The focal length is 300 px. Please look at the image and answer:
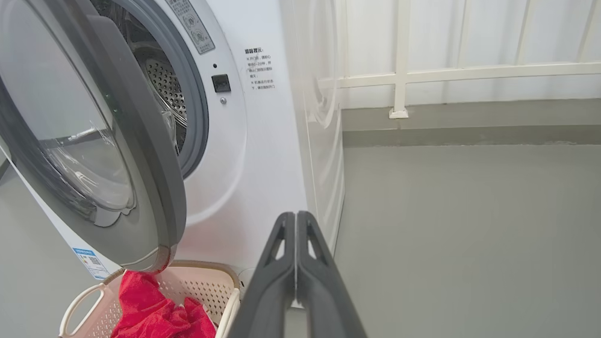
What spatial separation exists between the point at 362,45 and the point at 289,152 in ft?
2.593

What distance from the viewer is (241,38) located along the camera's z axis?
0.312 metres

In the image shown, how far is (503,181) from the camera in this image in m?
0.832

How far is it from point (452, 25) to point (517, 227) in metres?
0.640

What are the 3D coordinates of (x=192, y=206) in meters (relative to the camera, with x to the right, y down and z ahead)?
(-0.178, 0.063, 0.481)

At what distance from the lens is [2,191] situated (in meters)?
1.229

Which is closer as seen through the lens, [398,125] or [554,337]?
[554,337]

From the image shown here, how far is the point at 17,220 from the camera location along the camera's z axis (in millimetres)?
975

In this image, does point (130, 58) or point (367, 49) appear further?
point (367, 49)

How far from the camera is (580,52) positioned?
2.959 ft

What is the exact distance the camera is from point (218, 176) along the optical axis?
1.429 ft

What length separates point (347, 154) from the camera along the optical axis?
1064mm

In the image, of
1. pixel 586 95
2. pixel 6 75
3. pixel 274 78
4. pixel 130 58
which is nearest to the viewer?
pixel 130 58

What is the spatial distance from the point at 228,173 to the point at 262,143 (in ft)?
0.288

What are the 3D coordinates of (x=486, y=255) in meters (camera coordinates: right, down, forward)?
(0.384, 0.178, 0.618)

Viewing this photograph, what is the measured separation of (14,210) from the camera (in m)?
1.043

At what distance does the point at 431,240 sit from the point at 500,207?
0.714 ft
